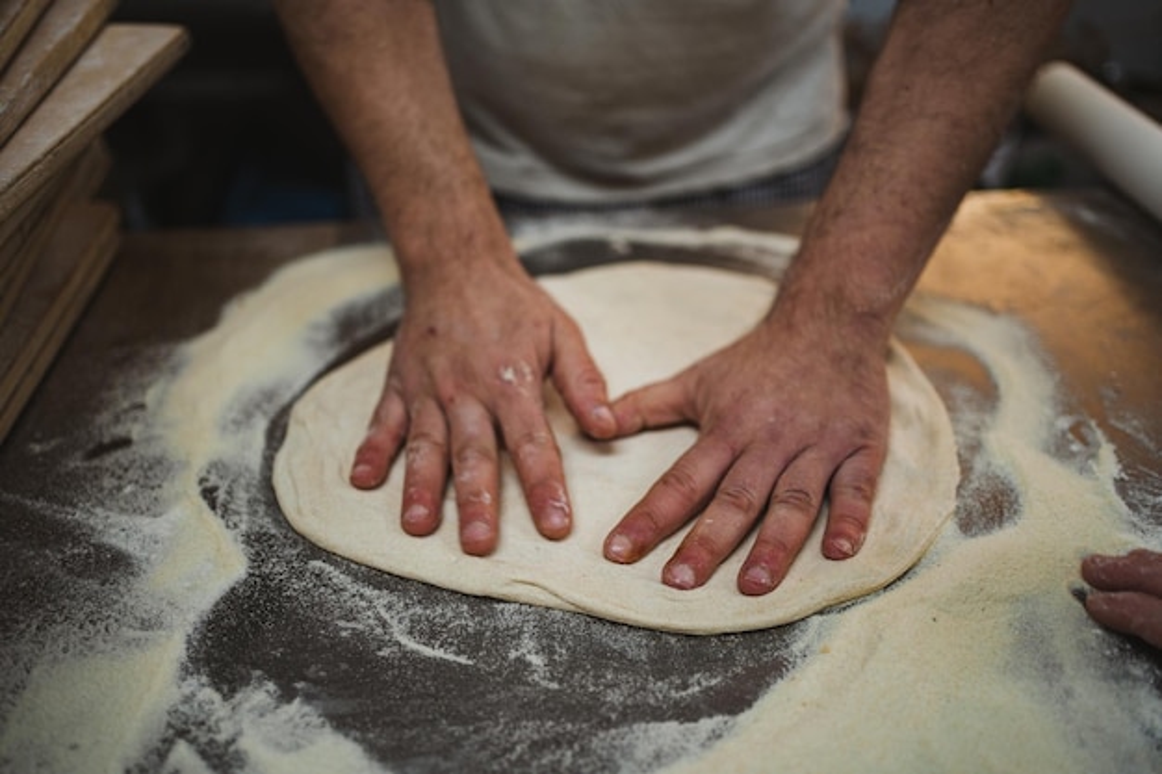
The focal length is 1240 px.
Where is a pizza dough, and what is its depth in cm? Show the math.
Position in the image: (619, 474)
Edges: (273, 474), (953, 468)
Size in the image = sqrt((953 - 273)^2 + (474 - 468)^2) = 680 px
Real size: about 41.0 cm
Distance from the camera = focal length * real size / size in the image = 1240 * 41.0 / 680 = 74.8 cm
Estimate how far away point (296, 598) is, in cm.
68.8
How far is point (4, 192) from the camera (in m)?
0.684
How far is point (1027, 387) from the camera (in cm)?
82.4
